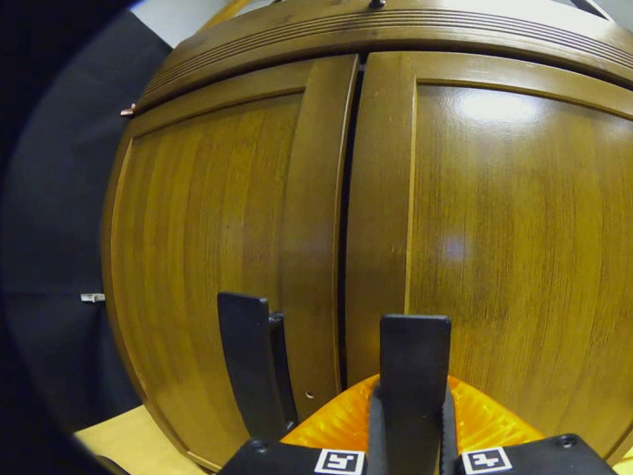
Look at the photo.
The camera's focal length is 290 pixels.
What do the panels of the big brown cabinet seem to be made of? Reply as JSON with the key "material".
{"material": "wood"}
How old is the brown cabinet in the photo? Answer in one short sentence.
The photo doesn't show how old the cabinet is.
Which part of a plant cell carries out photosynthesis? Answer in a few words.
The chloroplast
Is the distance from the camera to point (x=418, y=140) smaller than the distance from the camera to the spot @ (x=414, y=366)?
No
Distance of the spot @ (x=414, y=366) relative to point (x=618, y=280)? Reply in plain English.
The direct distance between point (x=618, y=280) and the spot @ (x=414, y=366) works out to 0.132 m.
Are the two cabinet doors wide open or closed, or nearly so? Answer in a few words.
Closed, or nearly so
